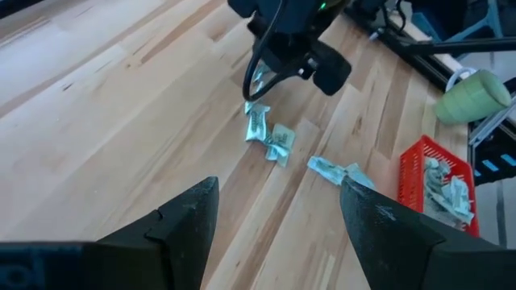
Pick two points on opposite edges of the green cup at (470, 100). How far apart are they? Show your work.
Physical size ≈ 8.4 cm
Endpoints: (459, 82), (481, 118)
Size in pixels = √((481 − 459)² + (118 − 82)²) = 42 px
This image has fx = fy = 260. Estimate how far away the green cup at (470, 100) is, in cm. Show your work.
Depth = focal length × physical size / size in pixels = 260 × 8.4 / 42 = 52.0 cm
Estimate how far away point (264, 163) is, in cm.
35.5
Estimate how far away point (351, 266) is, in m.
0.343
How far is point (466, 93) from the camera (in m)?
0.516
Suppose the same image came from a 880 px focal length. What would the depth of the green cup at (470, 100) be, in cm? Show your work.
Depth = focal length × physical size / size in pixels = 880 × 8.4 / 42 = 176.0 cm
